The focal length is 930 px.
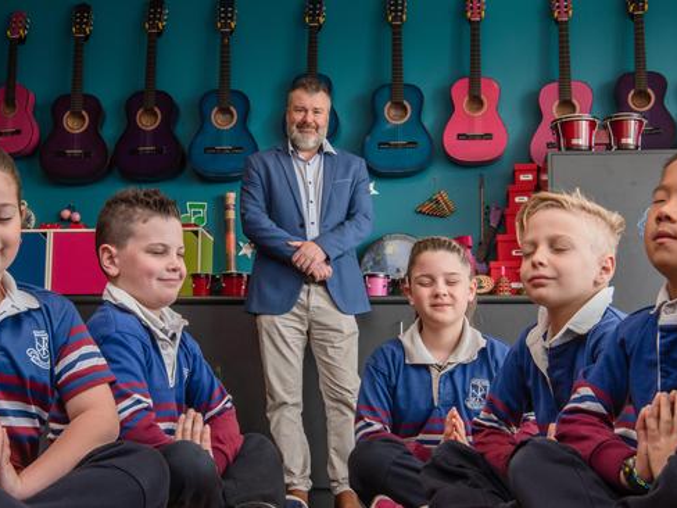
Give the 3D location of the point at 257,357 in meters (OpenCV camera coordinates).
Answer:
(-0.32, 0.40, 3.59)

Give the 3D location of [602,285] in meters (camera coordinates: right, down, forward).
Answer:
(0.58, 0.07, 2.04)

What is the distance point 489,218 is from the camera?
458cm

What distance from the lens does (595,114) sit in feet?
15.3

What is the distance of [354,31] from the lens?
15.9ft

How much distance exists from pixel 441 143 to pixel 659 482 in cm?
350

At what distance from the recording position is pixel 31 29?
197 inches

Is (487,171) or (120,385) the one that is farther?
(487,171)

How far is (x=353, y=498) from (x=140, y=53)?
9.34 ft

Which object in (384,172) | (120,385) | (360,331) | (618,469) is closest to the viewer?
(618,469)

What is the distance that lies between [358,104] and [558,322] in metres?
2.95

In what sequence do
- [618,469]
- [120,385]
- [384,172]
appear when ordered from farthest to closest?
[384,172]
[120,385]
[618,469]

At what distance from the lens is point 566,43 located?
4.63 metres

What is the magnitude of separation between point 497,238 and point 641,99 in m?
1.03

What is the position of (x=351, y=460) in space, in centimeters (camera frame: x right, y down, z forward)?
(3, 53, 237)

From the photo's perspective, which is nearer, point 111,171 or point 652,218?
point 652,218

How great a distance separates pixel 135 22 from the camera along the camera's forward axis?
4969mm

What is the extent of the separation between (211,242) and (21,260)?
905 millimetres

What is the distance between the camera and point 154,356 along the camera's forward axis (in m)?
1.92

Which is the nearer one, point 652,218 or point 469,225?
point 652,218

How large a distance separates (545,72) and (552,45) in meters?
0.15

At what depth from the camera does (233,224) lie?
4.61 meters

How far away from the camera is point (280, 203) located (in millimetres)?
3631
